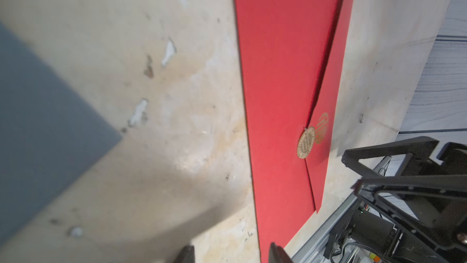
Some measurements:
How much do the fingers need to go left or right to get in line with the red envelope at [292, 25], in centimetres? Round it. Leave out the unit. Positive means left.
-3
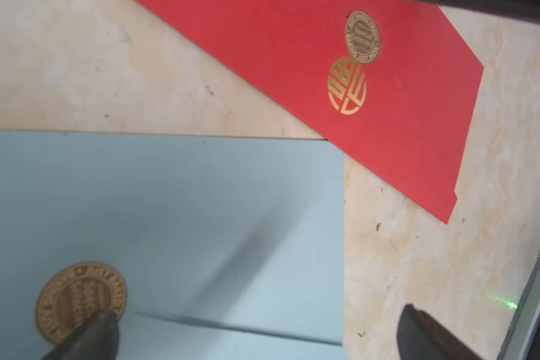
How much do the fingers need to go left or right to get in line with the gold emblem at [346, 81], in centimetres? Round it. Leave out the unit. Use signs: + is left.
-4
